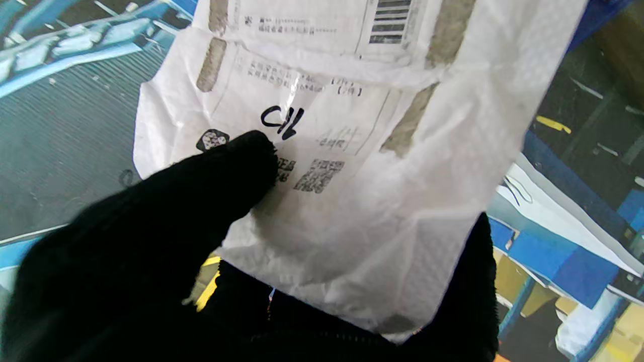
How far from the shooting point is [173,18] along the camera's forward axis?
0.261 meters

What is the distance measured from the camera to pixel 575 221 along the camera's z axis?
14.55 inches

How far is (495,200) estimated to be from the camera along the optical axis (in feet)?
1.127

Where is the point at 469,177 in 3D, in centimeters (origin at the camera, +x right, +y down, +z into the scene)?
(4.5, -0.2, 7.7)

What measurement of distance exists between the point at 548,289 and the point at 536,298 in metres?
0.023

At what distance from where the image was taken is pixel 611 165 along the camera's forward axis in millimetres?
379

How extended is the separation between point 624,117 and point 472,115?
498 millimetres

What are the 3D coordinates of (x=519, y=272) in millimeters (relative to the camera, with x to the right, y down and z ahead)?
(274, 113, 355)

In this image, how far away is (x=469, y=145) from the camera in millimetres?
77

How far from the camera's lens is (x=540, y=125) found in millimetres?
366

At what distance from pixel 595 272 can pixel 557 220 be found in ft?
0.334

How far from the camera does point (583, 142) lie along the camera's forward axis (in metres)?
0.373

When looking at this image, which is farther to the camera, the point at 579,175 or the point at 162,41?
the point at 579,175

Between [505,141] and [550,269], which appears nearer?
[505,141]

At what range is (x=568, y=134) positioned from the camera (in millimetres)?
370

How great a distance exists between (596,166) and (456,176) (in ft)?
1.537

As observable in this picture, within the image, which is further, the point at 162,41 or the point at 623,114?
the point at 623,114
